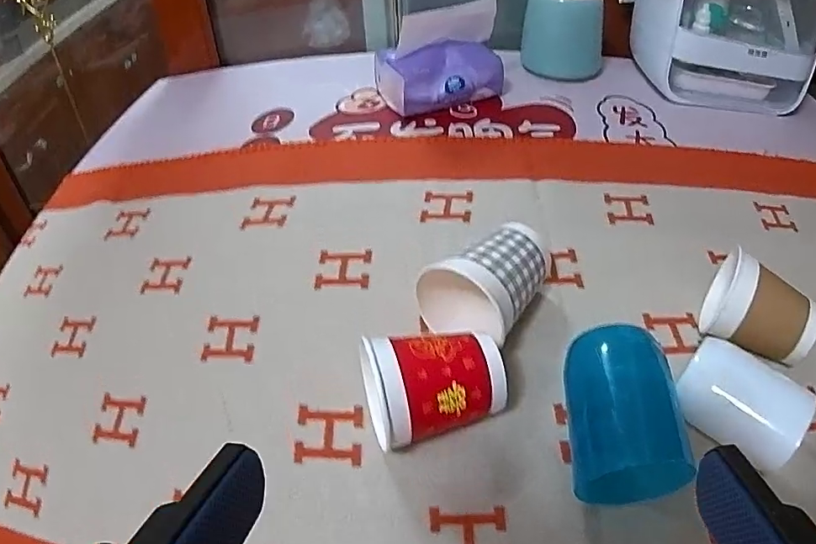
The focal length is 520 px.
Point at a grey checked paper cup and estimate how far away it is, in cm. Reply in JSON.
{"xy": [479, 289], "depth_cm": 32.8}
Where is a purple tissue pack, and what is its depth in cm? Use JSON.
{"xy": [432, 76], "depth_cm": 56.8}
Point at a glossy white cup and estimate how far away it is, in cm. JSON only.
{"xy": [736, 399], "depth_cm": 29.5}
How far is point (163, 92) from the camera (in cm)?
68.5
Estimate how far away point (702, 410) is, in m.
0.307
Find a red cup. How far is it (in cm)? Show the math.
Position in the image: (427, 384)
Edge pixels: (424, 334), (445, 431)
Span in pixels = sqrt((445 - 424)**2 + (431 - 334)**2) = 99 px
True span ~ 5.9 cm
Distance from the camera = focal length * true span / span in pixels = 520 * 5.9 / 99 = 31.0 cm
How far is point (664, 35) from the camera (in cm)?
57.3
